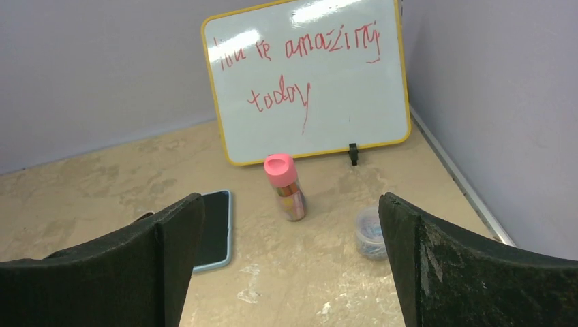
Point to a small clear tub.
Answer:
[370, 232]

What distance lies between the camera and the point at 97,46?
0.611 metres

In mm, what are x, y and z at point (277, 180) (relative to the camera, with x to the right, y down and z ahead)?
(-24, 16, 408)

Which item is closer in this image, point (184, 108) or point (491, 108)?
point (491, 108)

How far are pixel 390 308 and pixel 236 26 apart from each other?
0.511m

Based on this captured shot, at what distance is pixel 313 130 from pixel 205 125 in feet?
1.043

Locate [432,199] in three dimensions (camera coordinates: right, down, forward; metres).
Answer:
(0.218, 0.049, 0.466)

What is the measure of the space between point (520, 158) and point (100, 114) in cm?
84.5

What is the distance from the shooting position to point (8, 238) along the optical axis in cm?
59.9

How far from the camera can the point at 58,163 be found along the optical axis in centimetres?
75.1

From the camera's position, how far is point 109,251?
0.075m

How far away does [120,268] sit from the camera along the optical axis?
0.078 meters

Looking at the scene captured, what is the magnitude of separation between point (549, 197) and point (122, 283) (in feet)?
1.384

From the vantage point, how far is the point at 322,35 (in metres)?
0.511

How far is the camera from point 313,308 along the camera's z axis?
0.391 m

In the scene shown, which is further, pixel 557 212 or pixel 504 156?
pixel 504 156

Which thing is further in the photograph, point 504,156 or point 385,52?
point 385,52

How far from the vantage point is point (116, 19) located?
22.86 inches
